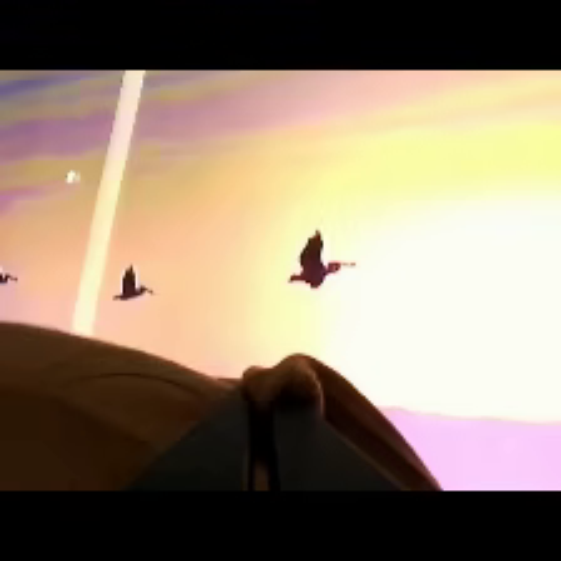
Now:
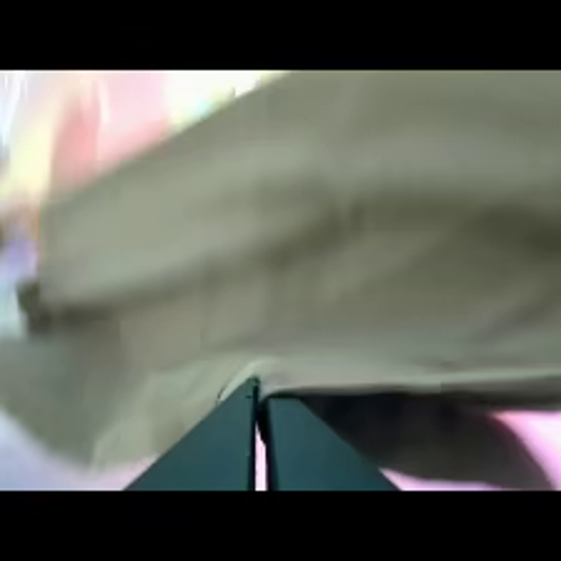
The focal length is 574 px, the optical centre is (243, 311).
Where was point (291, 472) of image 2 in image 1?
on the gripper
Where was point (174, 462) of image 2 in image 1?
on the gripper
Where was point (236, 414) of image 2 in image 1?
on the gripper
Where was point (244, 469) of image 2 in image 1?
on the gripper
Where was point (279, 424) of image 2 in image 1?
on the gripper
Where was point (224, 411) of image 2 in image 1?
on the gripper
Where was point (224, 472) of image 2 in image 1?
on the gripper
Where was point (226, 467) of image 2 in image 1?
on the gripper
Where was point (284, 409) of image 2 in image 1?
on the gripper
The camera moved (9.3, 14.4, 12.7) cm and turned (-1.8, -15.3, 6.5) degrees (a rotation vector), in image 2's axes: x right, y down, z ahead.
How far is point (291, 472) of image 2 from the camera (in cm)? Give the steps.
In image 1: it moves with the camera, so can't triangulate
Estimated depth ≈ 11.1 cm
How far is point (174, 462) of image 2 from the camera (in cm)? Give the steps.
In image 1: it moves with the camera, so can't triangulate
Estimated depth ≈ 11.1 cm
